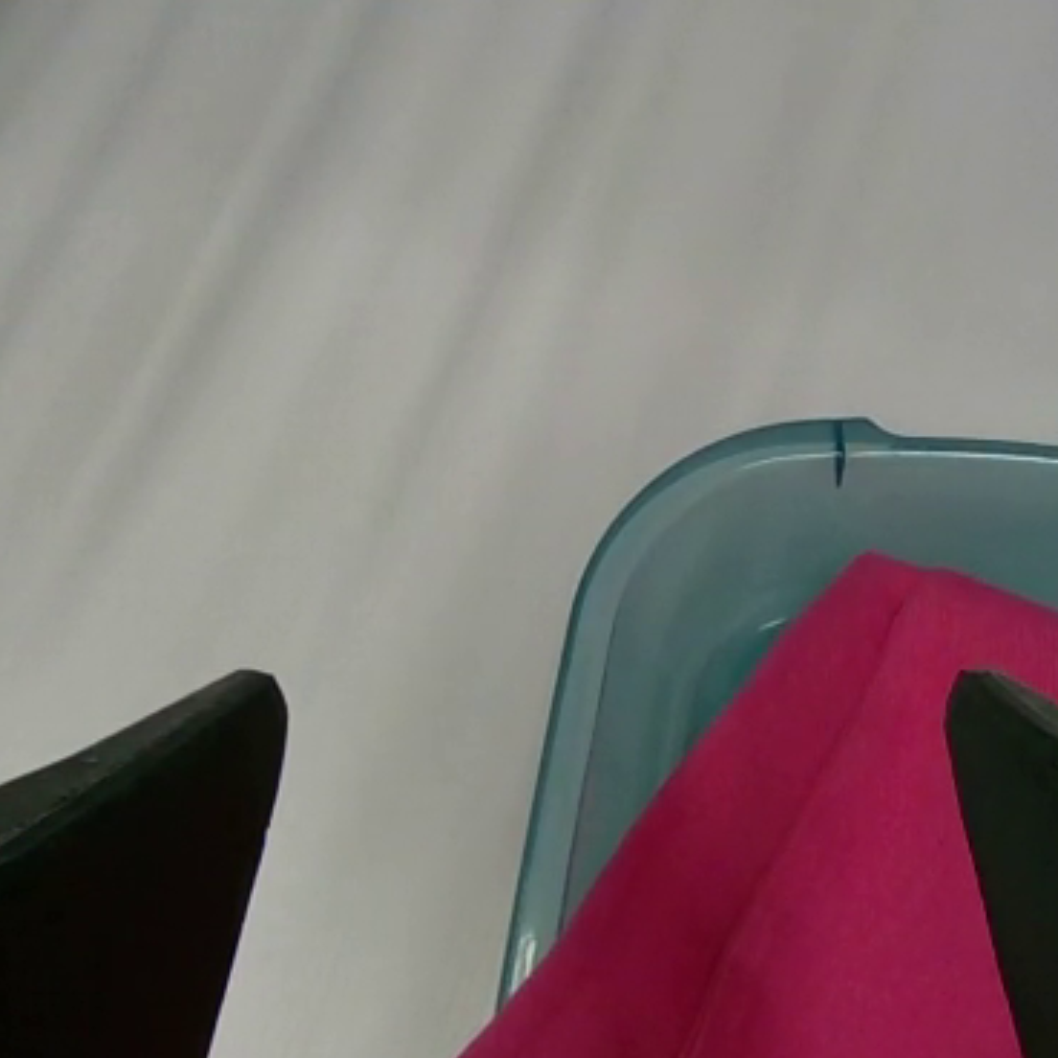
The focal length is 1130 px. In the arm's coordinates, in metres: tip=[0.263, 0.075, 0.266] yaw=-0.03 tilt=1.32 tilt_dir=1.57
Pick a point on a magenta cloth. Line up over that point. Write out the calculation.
Magenta cloth: pixel (766, 1022)
Where the gripper would land: (689, 903)
Error right in the picture: about 0.021 m
Error up in the picture: about -0.031 m
Picture right, in the arm's axes = (cos(yaw), sin(yaw)) = (cos(-0.03), sin(-0.03)) = (1.000, -0.030)
Picture up, in the arm's axes = (-sin(yaw), cos(yaw)) = (0.030, 1.000)
Move = error right * picture right + error up * picture up = 0.021 * (1.000, -0.030) + (-0.031) * (0.030, 1.000) = (0.020, -0.032) m
Goal = tip + move = (0.263, 0.075) + (0.020, -0.032) = (0.283, 0.043) m
Distance to move = sqrt(0.020^2 + (-0.032)^2) = 0.038 m
Lined up before moving (within 0.02 m)? 0.038 >= 0.02, so no
